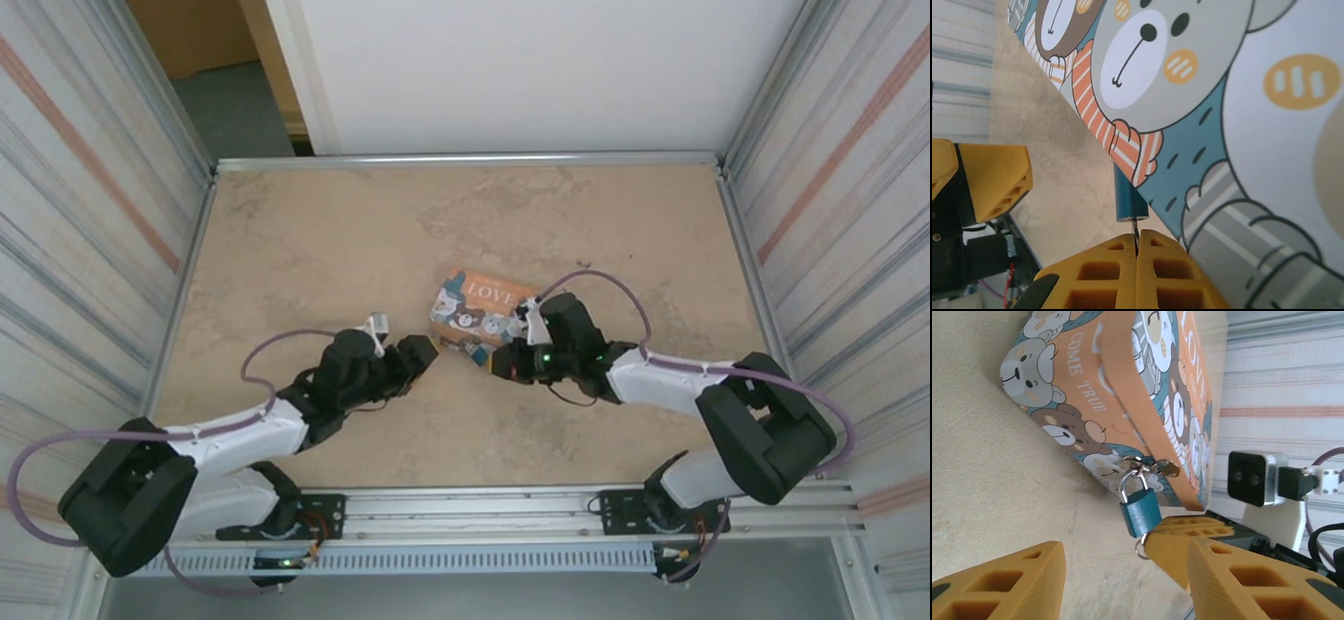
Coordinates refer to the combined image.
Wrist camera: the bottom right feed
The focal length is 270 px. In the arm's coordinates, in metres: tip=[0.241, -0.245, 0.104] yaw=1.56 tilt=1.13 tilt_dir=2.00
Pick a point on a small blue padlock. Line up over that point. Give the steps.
Small blue padlock: at (1139, 508)
Where the gripper would land: (968, 515)
Gap right in the image ~ 0.070 m
Gap up in the image ~ -0.005 m (as if seen from straight overhead; perspective puts the point's pixel above the landing spot)
Image right, in the arm's axes = (cos(yaw), sin(yaw)) = (cos(1.56), sin(1.56)) = (0.011, 1.000)
Image up, in the arm's axes = (-sin(yaw), cos(yaw)) = (-1.000, 0.011)
Move = gap right * image right + gap up * image up = 0.070 * (0.011, 1.000) + (-0.005) * (-1.000, 0.011) = (0.006, 0.070) m
Goal = tip + move = (0.241, -0.245) + (0.006, 0.070) = (0.247, -0.175) m
Distance to move = sqrt(0.006**2 + 0.070**2) = 0.070 m
Lined up before the move (within 0.02 m)? 0.070 >= 0.02, so no
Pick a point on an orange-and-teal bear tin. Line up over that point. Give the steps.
Orange-and-teal bear tin: at (1111, 380)
Where the gripper would land: (968, 515)
Gap right in the image ~ 0.012 m
Gap up in the image ~ 0.062 m
Image right, in the arm's axes = (cos(yaw), sin(yaw)) = (cos(1.56), sin(1.56)) = (0.011, 1.000)
Image up, in the arm's axes = (-sin(yaw), cos(yaw)) = (-1.000, 0.011)
Move = gap right * image right + gap up * image up = 0.012 * (0.011, 1.000) + 0.062 * (-1.000, 0.011) = (-0.062, 0.013) m
Goal = tip + move = (0.241, -0.245) + (-0.062, 0.013) = (0.179, -0.232) m
Distance to move = sqrt((-0.062)**2 + 0.013**2) = 0.063 m
Lined up before the move (within 0.02 m)? 0.063 >= 0.02, so no
